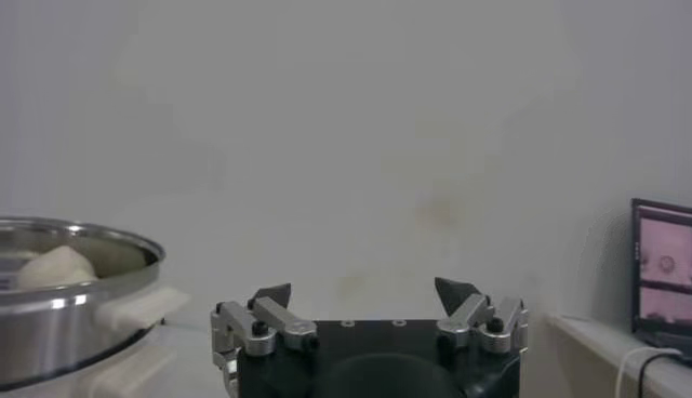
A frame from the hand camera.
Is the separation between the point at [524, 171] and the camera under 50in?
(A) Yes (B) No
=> (A) Yes
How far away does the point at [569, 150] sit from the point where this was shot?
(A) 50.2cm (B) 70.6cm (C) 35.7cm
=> (B) 70.6cm
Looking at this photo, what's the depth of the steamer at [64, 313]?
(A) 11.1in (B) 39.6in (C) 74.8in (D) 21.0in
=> (A) 11.1in
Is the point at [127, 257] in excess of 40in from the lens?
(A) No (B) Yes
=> (A) No
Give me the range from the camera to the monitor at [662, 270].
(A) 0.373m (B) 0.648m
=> (B) 0.648m
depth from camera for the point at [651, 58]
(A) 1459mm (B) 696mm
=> (B) 696mm
